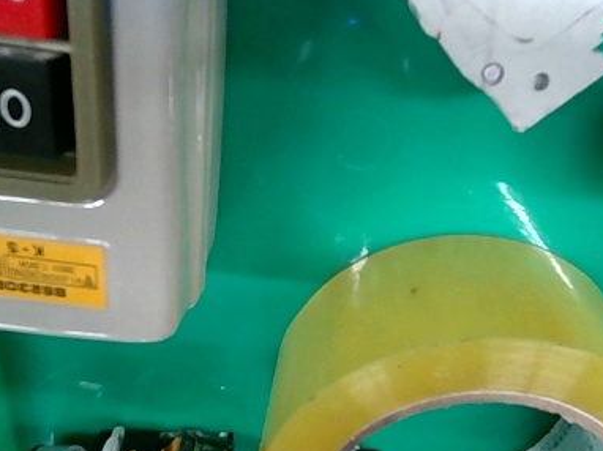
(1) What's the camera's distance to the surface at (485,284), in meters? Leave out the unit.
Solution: 0.146
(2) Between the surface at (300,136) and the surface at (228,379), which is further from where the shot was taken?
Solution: surface at (228,379)
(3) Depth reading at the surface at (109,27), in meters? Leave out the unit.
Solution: 0.103
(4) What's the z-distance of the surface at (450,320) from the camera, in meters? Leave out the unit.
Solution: 0.135
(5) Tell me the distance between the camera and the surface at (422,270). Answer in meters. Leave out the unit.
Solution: 0.156
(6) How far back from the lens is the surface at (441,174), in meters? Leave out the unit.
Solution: 0.160
